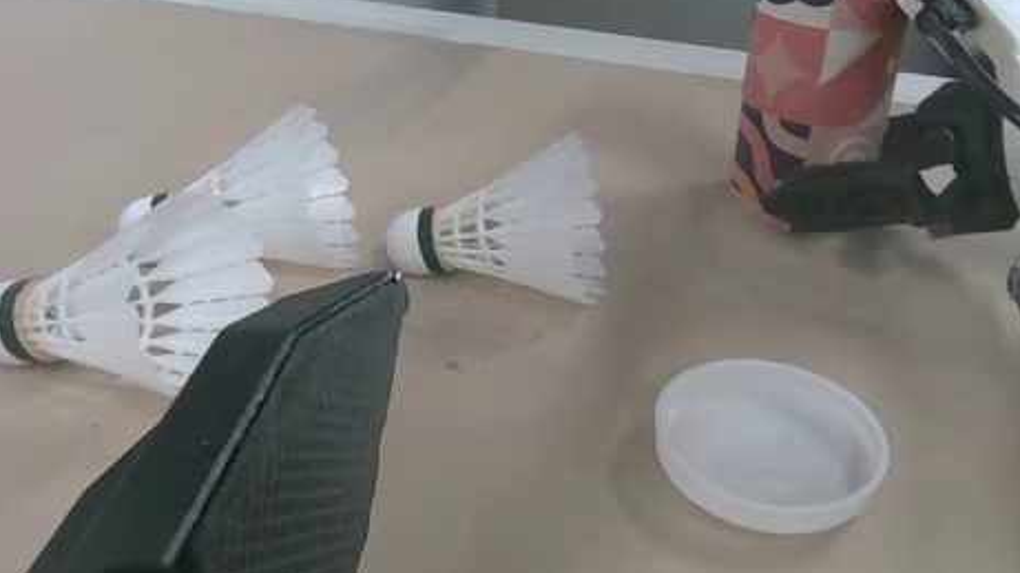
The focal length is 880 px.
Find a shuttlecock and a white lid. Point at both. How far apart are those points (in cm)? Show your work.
Shuttlecock: pixel (525, 233), depth ≈ 31.6 cm
White lid: pixel (771, 445), depth ≈ 26.4 cm
Offset across the image ≈ 10.4 cm
Depth offset = 31.6 − 26.4 = 5.2 cm
Total distance = √(offset across the image² + depth offset²) = √(10.4² + 5.2²) = 11.6 cm
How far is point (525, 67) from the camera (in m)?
0.611
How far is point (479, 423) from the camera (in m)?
0.264
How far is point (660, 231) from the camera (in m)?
0.400
